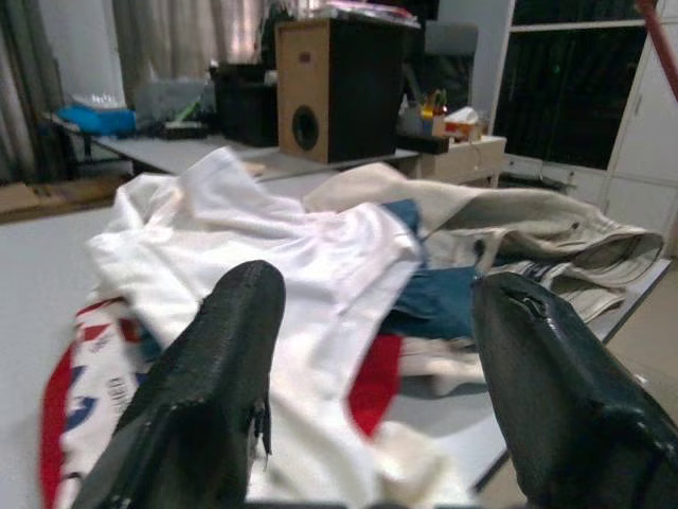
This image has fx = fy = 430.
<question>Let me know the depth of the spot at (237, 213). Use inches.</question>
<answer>13.7</answer>
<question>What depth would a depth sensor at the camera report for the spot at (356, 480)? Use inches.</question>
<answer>8.5</answer>
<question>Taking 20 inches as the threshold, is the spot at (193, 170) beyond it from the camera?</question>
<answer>No.</answer>
